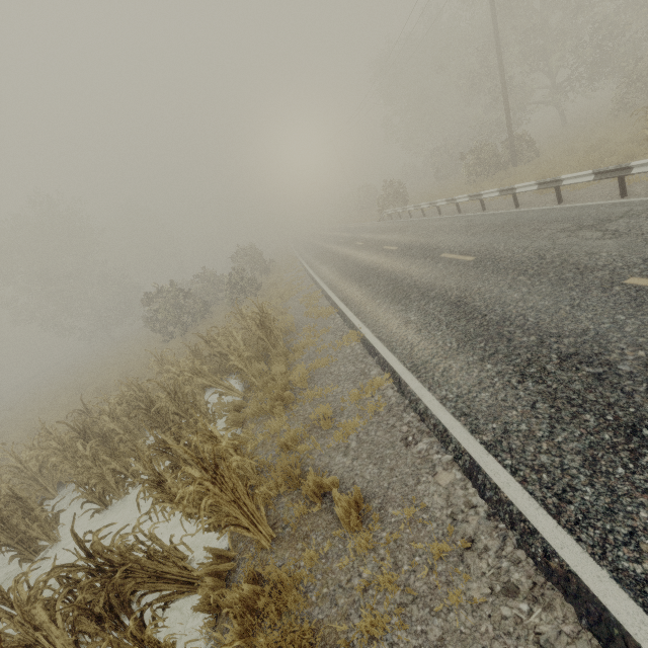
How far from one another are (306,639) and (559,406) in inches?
136

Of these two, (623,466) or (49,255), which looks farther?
(49,255)

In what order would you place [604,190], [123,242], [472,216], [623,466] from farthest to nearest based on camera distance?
[123,242], [472,216], [604,190], [623,466]

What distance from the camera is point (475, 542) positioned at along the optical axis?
10.1ft

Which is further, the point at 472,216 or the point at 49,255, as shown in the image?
the point at 49,255

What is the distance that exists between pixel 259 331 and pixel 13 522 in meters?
6.47

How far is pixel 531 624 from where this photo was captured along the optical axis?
242cm

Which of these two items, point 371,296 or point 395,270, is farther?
point 395,270

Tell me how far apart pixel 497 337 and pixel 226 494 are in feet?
15.2

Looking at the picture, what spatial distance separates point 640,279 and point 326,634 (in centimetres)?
622

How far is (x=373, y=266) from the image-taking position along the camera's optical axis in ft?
44.6

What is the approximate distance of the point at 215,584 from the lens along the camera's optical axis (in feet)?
13.0

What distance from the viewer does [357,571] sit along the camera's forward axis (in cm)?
333

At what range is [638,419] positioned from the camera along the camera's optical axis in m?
3.15

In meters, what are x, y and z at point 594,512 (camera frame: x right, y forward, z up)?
(2.25, 2.70, -1.57)

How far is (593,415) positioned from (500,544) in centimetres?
167

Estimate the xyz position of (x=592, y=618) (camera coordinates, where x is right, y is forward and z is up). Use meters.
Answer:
(1.87, 2.26, -2.05)

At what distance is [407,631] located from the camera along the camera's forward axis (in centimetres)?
272

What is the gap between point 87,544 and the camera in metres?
6.88

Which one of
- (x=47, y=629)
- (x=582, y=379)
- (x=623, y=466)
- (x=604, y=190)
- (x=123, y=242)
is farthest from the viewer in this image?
(x=123, y=242)
